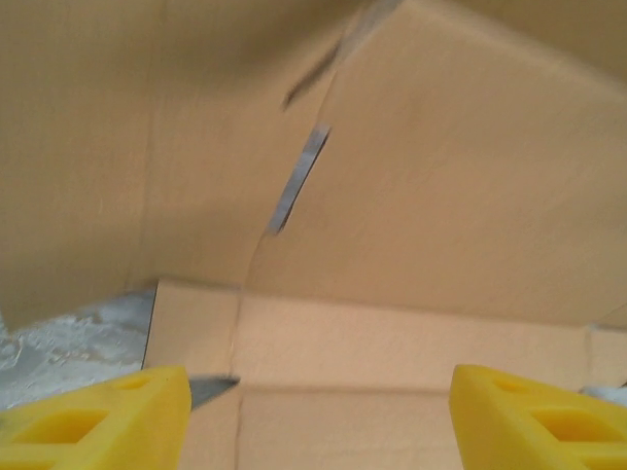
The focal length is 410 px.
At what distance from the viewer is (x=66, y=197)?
16.3cm

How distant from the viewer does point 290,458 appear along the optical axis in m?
0.217

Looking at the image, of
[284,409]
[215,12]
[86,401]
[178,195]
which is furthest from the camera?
[284,409]

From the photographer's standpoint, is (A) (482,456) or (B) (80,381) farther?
(B) (80,381)

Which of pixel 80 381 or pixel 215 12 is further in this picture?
pixel 80 381

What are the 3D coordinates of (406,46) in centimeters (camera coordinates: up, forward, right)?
(6.4, 13.7, 3.2)

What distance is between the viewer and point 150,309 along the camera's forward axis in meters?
0.224

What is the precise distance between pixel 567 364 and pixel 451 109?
26.6cm

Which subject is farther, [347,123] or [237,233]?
[237,233]

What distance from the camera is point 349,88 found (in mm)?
148

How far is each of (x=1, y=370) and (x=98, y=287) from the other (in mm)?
54

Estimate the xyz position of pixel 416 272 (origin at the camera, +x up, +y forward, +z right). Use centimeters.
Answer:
(-2.3, 24.7, 6.3)

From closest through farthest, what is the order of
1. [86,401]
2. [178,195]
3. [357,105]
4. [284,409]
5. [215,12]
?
[86,401]
[215,12]
[357,105]
[178,195]
[284,409]

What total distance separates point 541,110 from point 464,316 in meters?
0.177

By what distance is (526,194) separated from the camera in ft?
0.658

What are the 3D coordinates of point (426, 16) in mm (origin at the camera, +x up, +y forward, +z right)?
(71, 130, 37)

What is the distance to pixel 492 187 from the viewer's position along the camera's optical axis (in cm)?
19.5

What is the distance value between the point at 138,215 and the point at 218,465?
13.1cm

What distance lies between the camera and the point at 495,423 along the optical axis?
0.070 metres

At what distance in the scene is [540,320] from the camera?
31.8 centimetres

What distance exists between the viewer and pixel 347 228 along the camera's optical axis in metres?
0.209

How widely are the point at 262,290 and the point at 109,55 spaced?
0.501 ft

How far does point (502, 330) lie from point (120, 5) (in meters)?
0.310
